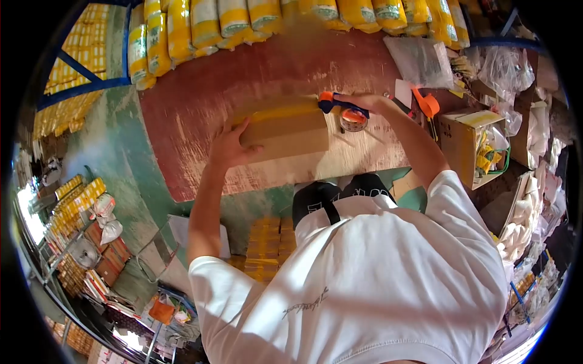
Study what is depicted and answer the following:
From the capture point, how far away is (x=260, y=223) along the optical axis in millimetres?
1721

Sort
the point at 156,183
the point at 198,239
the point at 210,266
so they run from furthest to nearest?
the point at 156,183, the point at 198,239, the point at 210,266

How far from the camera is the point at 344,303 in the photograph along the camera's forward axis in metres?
0.21

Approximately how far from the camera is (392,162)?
0.68 metres

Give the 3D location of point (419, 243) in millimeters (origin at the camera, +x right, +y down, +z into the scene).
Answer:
(198, 90, 239)

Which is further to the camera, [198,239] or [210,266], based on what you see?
[198,239]

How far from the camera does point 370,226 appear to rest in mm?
342

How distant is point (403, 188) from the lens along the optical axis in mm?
1459

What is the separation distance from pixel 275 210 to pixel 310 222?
1.11 m

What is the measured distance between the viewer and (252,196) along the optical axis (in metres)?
1.68

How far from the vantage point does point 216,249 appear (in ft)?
1.24

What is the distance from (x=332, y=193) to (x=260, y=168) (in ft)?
0.95

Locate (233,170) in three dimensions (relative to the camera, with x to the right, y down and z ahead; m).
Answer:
(-0.257, -0.069, 0.738)

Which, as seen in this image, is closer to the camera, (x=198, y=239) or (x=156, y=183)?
(x=198, y=239)

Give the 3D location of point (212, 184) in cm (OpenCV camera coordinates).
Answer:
(-19.2, -0.7, 40.0)

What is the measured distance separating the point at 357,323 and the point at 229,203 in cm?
171.5

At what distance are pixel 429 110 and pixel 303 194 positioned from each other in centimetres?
60.3

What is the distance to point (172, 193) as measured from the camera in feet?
2.62

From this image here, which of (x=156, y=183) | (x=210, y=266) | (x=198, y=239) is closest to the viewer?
(x=210, y=266)

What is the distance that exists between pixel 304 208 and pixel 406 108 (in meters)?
0.54

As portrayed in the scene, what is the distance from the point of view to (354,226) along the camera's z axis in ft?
1.19

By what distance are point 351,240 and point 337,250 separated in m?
0.03
